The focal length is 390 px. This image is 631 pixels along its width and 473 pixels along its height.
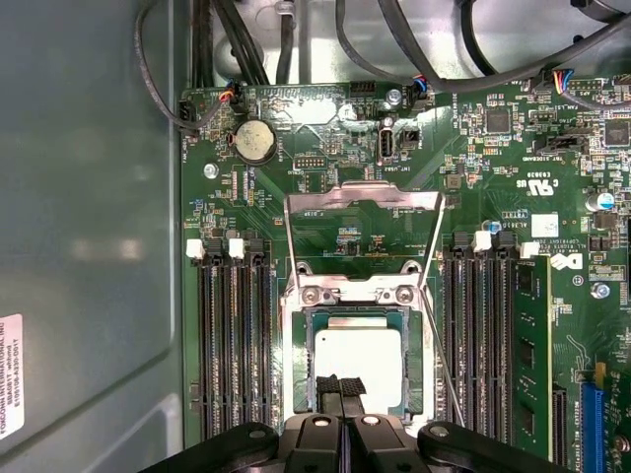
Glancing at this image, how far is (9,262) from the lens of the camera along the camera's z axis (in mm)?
98

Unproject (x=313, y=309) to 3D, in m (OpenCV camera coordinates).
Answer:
(-0.001, 0.034, 0.196)

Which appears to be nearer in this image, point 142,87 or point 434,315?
point 142,87

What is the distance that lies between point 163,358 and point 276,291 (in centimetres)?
6.3

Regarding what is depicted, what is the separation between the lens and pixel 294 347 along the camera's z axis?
198 millimetres

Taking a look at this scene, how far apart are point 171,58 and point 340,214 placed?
4.60 inches

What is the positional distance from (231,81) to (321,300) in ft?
0.375

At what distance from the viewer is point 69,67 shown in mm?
120

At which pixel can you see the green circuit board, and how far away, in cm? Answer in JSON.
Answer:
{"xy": [325, 159], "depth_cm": 20.0}

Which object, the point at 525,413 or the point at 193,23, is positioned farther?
the point at 193,23

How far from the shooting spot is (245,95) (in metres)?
0.198

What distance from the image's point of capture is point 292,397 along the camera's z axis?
19.8cm

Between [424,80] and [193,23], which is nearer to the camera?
[424,80]

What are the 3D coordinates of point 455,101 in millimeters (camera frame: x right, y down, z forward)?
(71, -71, 196)

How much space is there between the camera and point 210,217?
0.665ft

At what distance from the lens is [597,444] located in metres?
0.183

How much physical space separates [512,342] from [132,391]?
174mm

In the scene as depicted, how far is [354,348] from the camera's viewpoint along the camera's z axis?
0.622 ft
